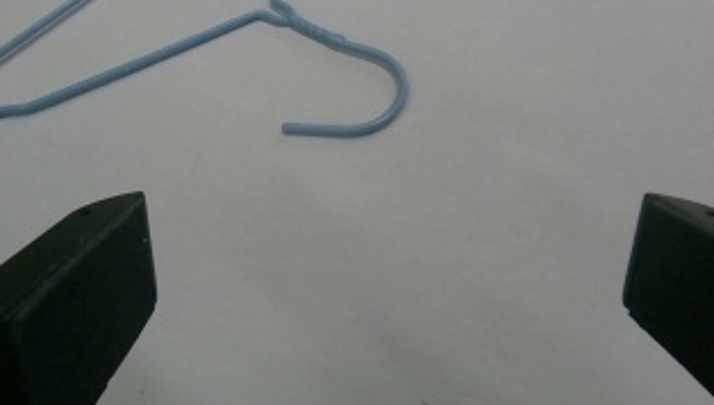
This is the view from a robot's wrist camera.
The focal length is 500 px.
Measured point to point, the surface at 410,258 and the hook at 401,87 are 3.2 inches apart.
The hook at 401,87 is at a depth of 8.8 inches.
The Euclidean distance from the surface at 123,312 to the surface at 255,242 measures 4.5 inches.
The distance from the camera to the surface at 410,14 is 9.7 inches.
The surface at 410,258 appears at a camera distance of 7.3 inches.
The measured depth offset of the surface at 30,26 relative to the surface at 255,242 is 3.0 inches.
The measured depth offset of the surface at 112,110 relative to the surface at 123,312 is 6.1 inches.
